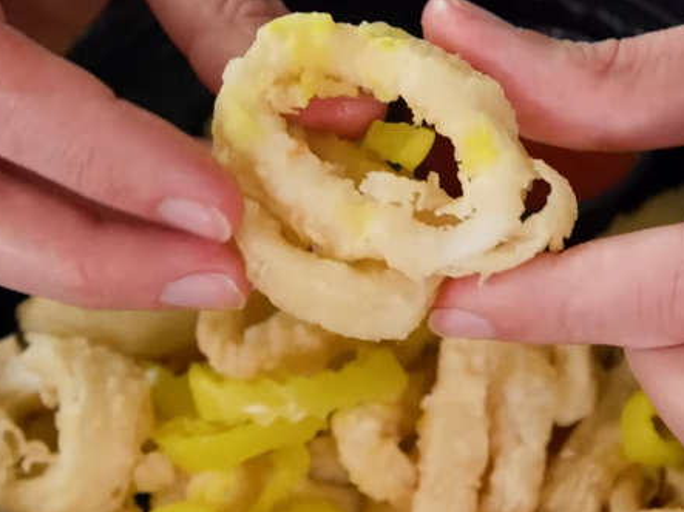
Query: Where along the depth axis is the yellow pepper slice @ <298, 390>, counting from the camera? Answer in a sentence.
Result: The z-distance from the camera to the yellow pepper slice @ <298, 390> is 0.274 m.
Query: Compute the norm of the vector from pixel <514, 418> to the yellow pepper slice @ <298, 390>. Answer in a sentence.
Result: Pixel <514, 418> and the yellow pepper slice @ <298, 390> are 0.035 m apart.
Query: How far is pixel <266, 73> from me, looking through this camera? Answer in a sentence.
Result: The distance between the lens and pixel <266, 73> is 0.231 m.
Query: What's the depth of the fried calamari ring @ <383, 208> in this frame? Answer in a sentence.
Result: The image puts the fried calamari ring @ <383, 208> at a depth of 0.230 m.
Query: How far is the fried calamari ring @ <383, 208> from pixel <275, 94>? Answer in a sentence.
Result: Between the fried calamari ring @ <383, 208> and pixel <275, 94>, the distance is 0.021 m.
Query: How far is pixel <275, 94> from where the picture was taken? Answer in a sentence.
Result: The camera sees pixel <275, 94> at a depth of 0.234 m.
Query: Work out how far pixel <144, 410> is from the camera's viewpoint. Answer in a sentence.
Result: As far as I can tell, pixel <144, 410> is 0.286 m from the camera.
